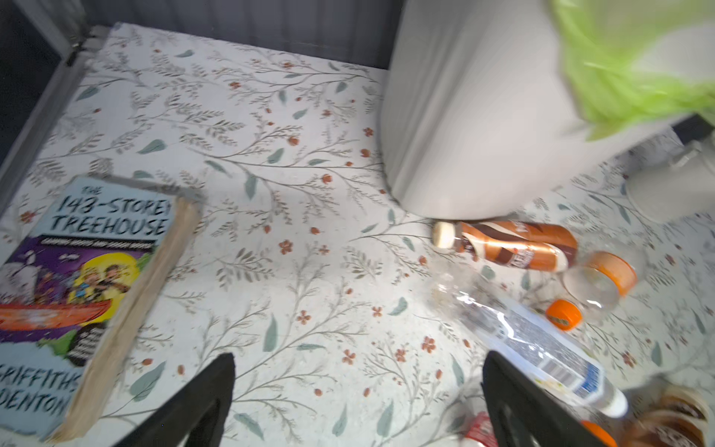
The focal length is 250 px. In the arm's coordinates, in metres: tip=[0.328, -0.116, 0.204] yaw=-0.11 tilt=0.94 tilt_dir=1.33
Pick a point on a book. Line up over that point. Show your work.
Book: pixel (83, 275)
Going straight down, the gripper lands at: (324, 362)
Gap right in the picture ≈ -0.224 m
Gap up in the picture ≈ 0.068 m
Picture right, in the arm's axes = (cos(yaw), sin(yaw)) = (cos(-0.11), sin(-0.11)) = (0.994, -0.110)
Picture up, in the arm's axes = (-sin(yaw), cos(yaw)) = (0.110, 0.994)
Move = gap right * picture right + gap up * picture up = -0.224 * (0.994, -0.110) + 0.068 * (0.110, 0.994) = (-0.215, 0.092) m
Target = tip + move = (0.328, -0.116) + (-0.215, 0.092) = (0.113, -0.024) m
Length of the move = sqrt((-0.215)^2 + 0.092^2) = 0.234 m
Lined up already (within 0.02 m)? 0.234 >= 0.02, so no
